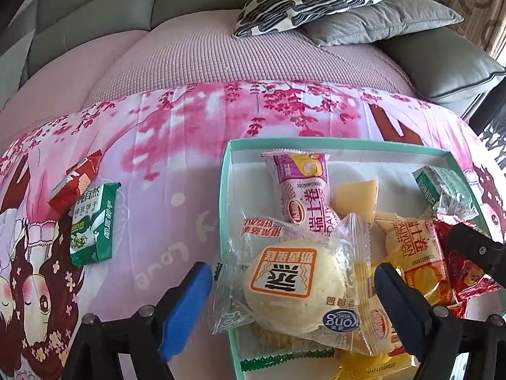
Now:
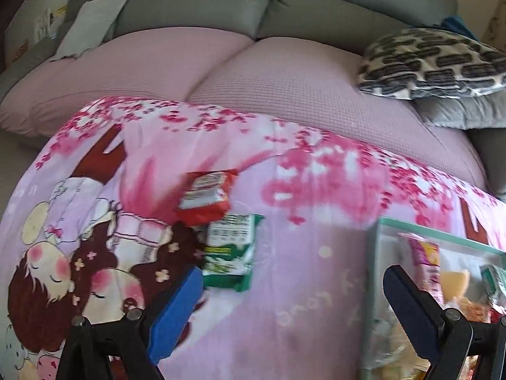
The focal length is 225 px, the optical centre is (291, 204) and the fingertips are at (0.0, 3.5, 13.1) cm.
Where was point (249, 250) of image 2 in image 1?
[98, 218]
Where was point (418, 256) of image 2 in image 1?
[284, 171]
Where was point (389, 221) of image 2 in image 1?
[245, 142]
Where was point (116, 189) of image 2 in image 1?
[24, 208]
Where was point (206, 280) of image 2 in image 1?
[76, 258]
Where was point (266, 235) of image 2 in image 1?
[123, 201]
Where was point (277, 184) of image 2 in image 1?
[136, 150]
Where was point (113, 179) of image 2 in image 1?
[23, 201]
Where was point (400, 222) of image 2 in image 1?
[264, 140]
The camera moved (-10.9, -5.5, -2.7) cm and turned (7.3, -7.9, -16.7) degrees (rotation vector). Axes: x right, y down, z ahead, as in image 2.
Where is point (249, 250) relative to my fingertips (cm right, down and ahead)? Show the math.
Match in image 1: (98, 218)
Lens distortion: too large to triangulate
Depth by eye ≈ 19.0 cm
Right of the camera ≈ -3.7 cm
Down from the camera ≈ 4.0 cm
From the fingertips = (right, down, depth) - fingertips = (-3.7, 4.0, 19.0) - (0.0, 3.5, 13.1) = (-3.7, 0.5, 5.9) cm
Would the fingertips close on that exact spot? no
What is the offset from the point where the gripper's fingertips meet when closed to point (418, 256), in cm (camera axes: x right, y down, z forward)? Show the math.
Match in image 1: (284, 171)
Lens distortion: too large to triangulate
Depth by eye ≈ 20.6 cm
Right of the camera ≈ 13.3 cm
Down from the camera ≈ 5.5 cm
From the fingertips = (right, down, depth) - fingertips = (13.3, 5.5, 20.6) - (0.0, 3.5, 13.1) = (13.3, 2.0, 7.5) cm
Would the fingertips close on that exact spot? no
